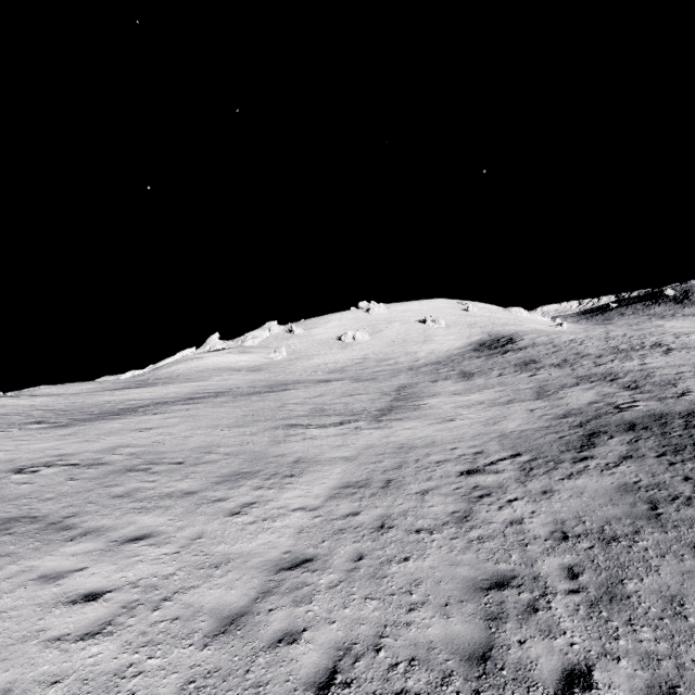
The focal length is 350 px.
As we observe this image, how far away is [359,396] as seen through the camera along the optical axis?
28812 millimetres

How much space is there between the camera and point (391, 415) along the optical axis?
21516mm

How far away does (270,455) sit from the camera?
14672mm

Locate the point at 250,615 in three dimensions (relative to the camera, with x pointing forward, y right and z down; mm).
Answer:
(6203, -1735, 4778)

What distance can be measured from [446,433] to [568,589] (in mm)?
10499

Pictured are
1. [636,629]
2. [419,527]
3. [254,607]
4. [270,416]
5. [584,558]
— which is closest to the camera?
[636,629]

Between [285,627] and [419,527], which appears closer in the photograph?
[285,627]

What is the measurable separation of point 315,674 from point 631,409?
18314mm

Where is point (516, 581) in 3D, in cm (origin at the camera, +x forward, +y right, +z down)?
(647, 314, 436)

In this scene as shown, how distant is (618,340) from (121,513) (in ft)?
171

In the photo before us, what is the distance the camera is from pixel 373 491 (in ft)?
35.9

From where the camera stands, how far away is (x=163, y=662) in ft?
17.5

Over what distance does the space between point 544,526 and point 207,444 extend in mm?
13746

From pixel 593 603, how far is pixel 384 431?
12301mm

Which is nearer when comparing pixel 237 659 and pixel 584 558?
pixel 237 659

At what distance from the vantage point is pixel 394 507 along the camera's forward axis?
32.1 ft

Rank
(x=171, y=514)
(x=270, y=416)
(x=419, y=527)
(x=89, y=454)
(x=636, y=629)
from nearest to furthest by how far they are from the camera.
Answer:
(x=636, y=629) → (x=419, y=527) → (x=171, y=514) → (x=89, y=454) → (x=270, y=416)

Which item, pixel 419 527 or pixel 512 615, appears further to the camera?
pixel 419 527

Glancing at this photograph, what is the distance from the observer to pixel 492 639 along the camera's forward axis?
208 inches

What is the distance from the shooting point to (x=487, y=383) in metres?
29.7

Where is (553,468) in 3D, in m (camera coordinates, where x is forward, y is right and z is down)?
(11.36, 6.73, 3.96)

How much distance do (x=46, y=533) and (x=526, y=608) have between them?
36.6 ft

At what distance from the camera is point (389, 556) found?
24.8ft
